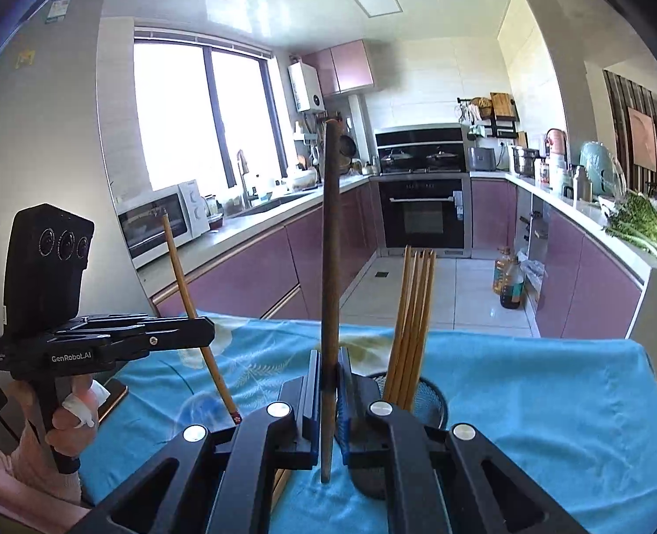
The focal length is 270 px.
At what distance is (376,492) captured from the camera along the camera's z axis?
17.5cm

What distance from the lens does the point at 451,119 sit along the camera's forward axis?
2.277 metres

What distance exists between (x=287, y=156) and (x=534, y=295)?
7.636 feet

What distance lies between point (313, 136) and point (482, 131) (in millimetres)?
1705

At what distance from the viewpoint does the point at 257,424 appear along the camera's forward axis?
6.7 centimetres

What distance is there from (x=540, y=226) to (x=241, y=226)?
1663 mm

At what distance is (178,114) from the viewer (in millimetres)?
1346

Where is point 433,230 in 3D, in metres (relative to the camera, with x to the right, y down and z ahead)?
(0.969, -0.350, 2.350)

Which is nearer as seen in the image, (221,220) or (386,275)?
(221,220)

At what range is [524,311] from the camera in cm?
143.3

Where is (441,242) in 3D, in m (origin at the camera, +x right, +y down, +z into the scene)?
(1.057, -0.244, 2.358)

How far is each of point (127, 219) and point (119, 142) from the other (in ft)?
1.682

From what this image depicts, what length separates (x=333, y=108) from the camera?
269.7 centimetres

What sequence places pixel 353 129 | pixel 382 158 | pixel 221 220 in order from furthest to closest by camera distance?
1. pixel 353 129
2. pixel 382 158
3. pixel 221 220

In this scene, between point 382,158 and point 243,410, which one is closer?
point 243,410

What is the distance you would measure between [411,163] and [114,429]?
8.768 feet

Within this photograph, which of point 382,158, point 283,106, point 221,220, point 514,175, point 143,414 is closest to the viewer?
point 143,414

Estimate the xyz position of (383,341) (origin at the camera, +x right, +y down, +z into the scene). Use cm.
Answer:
(8.1, 10.7, 37.6)

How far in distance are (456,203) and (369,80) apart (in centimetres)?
149.3

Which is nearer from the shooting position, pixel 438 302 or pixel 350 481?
pixel 350 481

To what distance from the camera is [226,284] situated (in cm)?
92.4

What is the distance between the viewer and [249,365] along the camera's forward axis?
1.260ft

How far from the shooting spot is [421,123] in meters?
2.436
